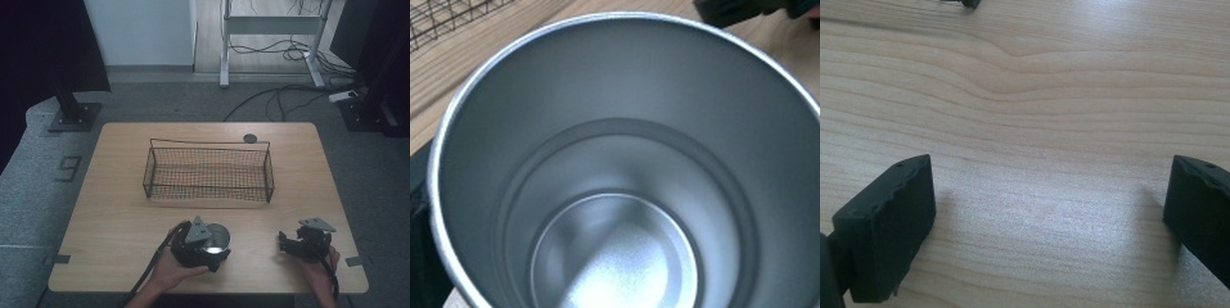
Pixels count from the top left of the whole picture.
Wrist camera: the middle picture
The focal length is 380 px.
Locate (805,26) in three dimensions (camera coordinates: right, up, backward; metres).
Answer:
(0.139, 0.093, -0.273)

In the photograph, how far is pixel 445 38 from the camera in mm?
236

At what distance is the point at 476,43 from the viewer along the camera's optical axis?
237 millimetres

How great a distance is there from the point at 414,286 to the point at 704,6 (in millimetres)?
226

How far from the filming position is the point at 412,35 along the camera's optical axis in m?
0.23

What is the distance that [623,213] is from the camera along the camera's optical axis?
120mm

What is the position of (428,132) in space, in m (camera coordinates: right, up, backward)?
(-0.099, 0.011, -0.197)

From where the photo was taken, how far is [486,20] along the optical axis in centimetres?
25.0

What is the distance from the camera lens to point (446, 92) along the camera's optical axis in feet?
0.70

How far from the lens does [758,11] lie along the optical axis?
23.3cm

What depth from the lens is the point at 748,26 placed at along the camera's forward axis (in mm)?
269

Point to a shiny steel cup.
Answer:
(639, 194)
